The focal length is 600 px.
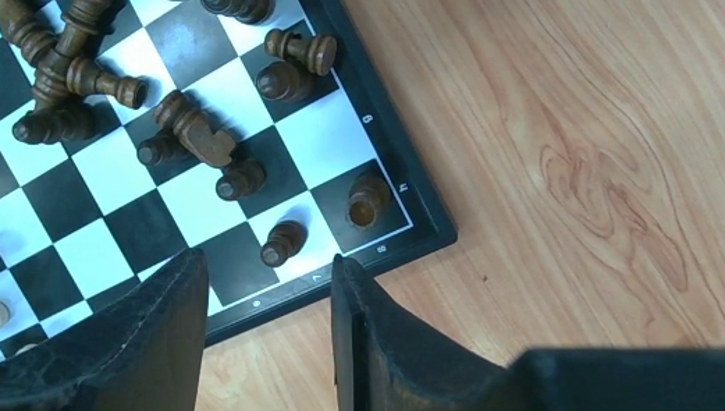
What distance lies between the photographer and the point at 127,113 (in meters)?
0.26

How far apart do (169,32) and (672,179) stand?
0.21 meters

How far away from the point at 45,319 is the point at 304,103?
174mm

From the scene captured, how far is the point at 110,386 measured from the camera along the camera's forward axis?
2.72 inches

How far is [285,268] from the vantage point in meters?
0.27

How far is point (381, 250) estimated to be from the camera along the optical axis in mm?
258

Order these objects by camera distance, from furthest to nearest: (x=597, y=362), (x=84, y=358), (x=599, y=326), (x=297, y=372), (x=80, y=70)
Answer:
(x=297, y=372), (x=599, y=326), (x=80, y=70), (x=84, y=358), (x=597, y=362)

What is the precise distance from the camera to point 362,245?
25.9 centimetres

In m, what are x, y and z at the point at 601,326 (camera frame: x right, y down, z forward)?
(0.102, 0.052, 0.272)

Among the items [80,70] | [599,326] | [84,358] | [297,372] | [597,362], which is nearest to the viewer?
[597,362]

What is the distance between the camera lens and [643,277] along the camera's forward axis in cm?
26.5

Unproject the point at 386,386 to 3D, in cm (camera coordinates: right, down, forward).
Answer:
(0.2, 2.0, 6.8)

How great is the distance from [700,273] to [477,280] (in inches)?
3.46

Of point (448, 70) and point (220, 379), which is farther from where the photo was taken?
point (220, 379)

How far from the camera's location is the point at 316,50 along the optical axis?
8.93 inches

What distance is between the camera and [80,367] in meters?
0.07

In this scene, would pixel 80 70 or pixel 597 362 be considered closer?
pixel 597 362

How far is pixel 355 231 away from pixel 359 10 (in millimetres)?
94

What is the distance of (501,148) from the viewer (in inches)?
10.19

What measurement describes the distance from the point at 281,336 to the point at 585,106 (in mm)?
170

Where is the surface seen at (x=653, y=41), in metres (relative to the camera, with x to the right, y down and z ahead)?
(0.111, -0.064, 0.243)

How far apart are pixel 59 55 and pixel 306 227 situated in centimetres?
12.9

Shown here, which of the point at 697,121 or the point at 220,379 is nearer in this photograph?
the point at 697,121
